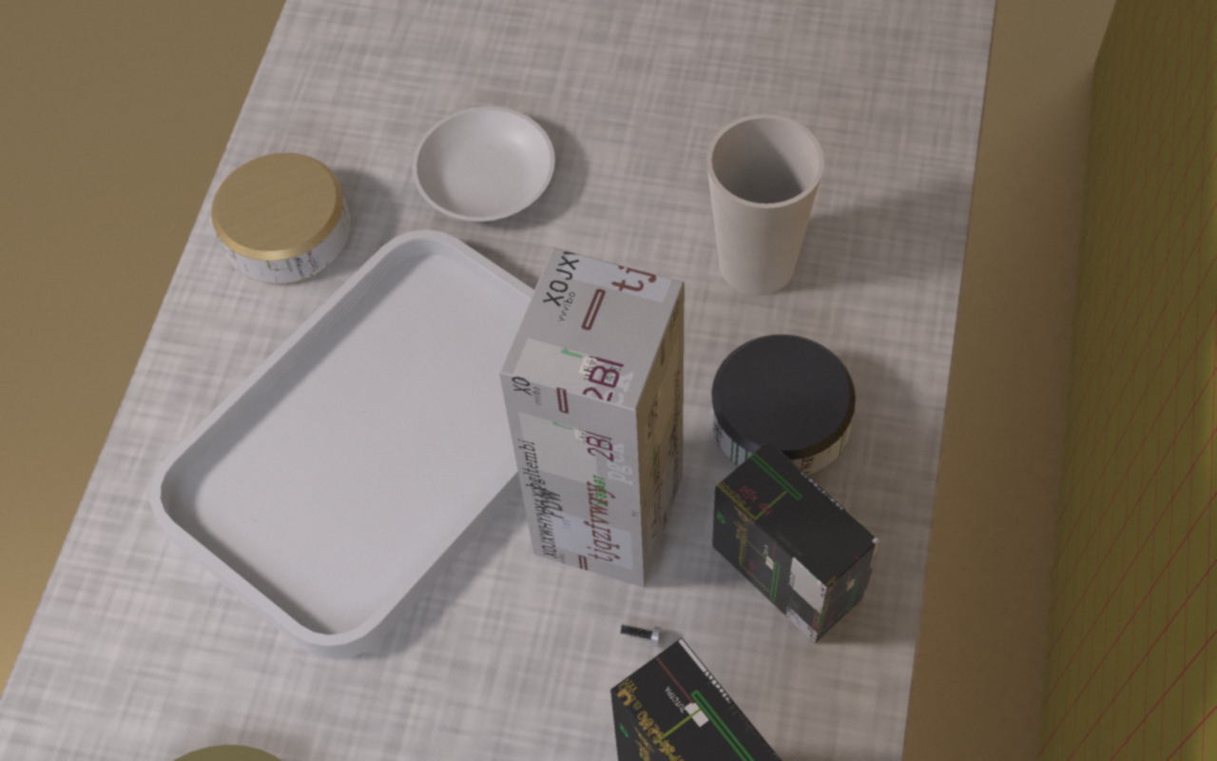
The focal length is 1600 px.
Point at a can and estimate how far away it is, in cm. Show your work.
Pixel: (782, 401)
Edges: (711, 392), (854, 412)
Apparent size = sqrt((854 - 711)^2 + (412 - 392)^2) = 144 px
Real size ≈ 8.4 cm
Distance = focal length * real size / apparent size = 1600 * 8.4 / 144 = 93.3 cm
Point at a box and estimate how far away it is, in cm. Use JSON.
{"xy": [792, 540], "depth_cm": 84.5}
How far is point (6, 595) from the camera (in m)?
1.72
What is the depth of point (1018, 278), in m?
1.87
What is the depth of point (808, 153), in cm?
95.0
